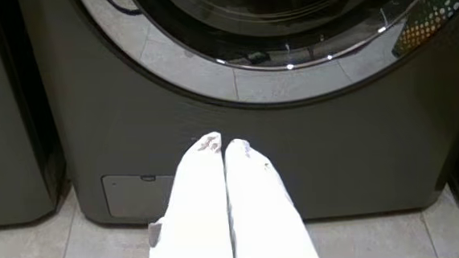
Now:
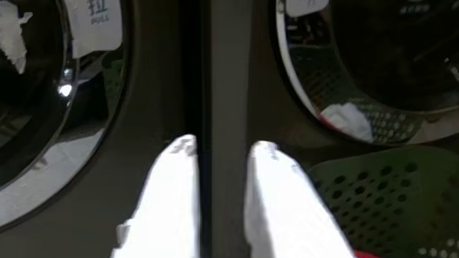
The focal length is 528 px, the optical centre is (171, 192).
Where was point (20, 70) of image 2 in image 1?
out of view
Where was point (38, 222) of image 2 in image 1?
[344, 101]
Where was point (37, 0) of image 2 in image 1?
out of view
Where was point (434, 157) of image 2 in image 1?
out of view
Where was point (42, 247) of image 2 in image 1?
[334, 128]
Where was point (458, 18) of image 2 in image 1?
out of view
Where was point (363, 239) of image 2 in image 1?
out of view
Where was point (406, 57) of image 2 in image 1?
out of view
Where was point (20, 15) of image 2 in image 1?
out of view
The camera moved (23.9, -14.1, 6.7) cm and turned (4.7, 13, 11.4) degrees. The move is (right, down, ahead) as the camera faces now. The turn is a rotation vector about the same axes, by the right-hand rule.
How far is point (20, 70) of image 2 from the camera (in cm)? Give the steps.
Match in image 1: out of view, so can't triangulate
Depth ≈ 60.5 cm
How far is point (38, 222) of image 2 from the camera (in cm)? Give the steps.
Match in image 1: (344, 101)
Lens distortion: small
Without the rotation = (344, 101) rotated by (-4.7, -13, -11.4) degrees = (202, 129)
Shift in x = 202 − 38 = 164 px
Pixels from centre = 202 − 171 = 31 px
Depth = (focal length × move right − pixels from centre × move ahead) / shift = (528 × 23.9 − 31 × 6.7) / 164 = (12619.2 − 207.7) / 164 = 12411.5 / 164 = 75.7 cm
